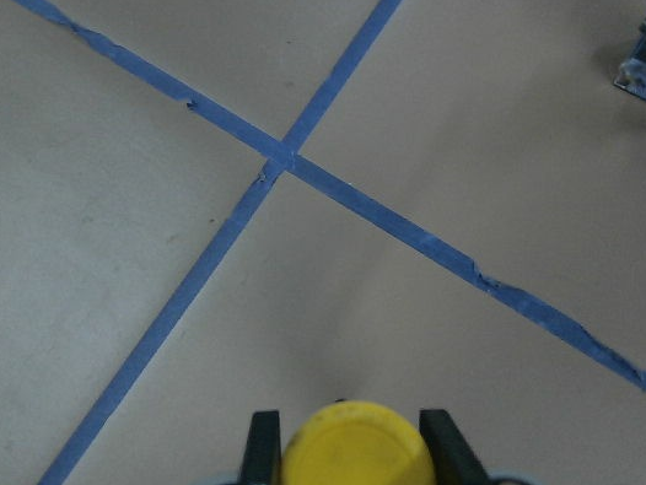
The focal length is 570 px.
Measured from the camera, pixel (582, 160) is 0.263m away.
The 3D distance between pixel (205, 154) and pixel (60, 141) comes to 0.082m.
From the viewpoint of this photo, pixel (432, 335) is 0.255m away.
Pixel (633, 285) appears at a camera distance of 0.249m.
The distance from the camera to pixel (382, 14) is 0.292m.
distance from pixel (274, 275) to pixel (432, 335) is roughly 0.078m
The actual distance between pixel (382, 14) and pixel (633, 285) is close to 0.175m.
